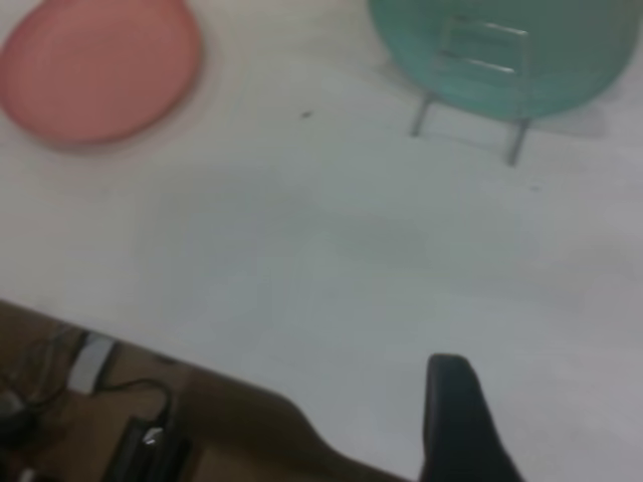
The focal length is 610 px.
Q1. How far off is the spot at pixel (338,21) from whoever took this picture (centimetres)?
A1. Roughly 59.5 centimetres

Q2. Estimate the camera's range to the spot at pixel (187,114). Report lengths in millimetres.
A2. Roughly 570 millimetres

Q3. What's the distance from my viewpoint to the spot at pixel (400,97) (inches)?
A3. Roughly 21.5 inches

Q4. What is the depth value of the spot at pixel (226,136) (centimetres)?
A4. Roughly 55.3 centimetres

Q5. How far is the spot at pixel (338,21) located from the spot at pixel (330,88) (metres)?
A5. Roughly 0.082 metres

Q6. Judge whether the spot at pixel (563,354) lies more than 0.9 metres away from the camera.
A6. Nope

